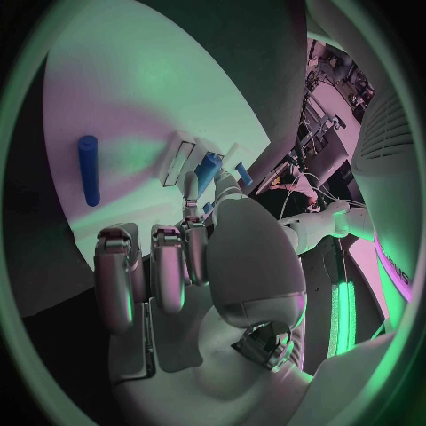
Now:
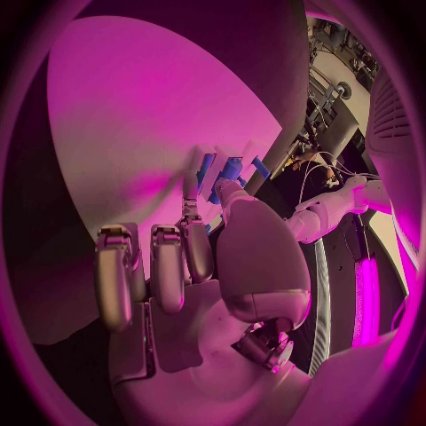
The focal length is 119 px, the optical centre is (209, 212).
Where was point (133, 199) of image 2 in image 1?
[105, 172]
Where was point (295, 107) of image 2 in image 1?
[286, 124]
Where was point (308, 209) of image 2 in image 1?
[288, 225]
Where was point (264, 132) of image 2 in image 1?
[251, 140]
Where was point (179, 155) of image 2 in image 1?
[157, 138]
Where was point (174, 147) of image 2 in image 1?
[152, 128]
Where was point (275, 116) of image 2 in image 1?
[264, 127]
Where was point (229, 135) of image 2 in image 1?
[212, 131]
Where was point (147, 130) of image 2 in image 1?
[127, 102]
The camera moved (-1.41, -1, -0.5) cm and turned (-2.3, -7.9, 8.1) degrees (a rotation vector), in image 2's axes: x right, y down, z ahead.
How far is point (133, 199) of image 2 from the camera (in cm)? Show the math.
In image 1: (105, 172)
Lens distortion: too large to triangulate
Depth by eye ≈ 9.6 cm
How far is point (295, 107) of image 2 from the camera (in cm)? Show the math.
In image 1: (286, 124)
Lens distortion: too large to triangulate
Depth by eye ≈ 22.8 cm
